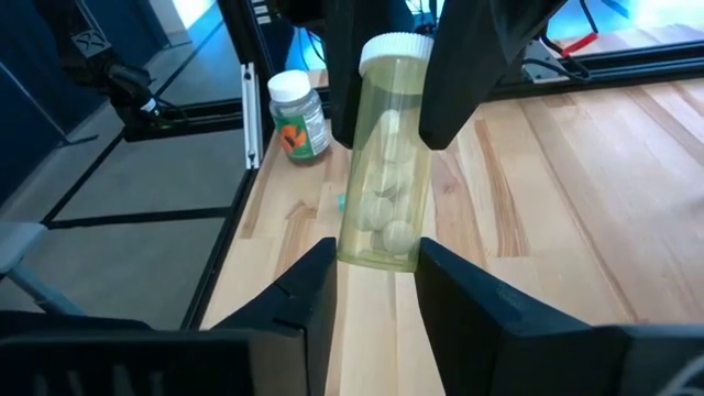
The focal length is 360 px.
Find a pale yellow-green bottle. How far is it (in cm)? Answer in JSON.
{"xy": [389, 171], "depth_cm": 9.0}
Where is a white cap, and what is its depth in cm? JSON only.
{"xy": [289, 84], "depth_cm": 42.4}
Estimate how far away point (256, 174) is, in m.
0.496
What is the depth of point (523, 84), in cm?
51.2
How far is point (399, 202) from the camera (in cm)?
9.1
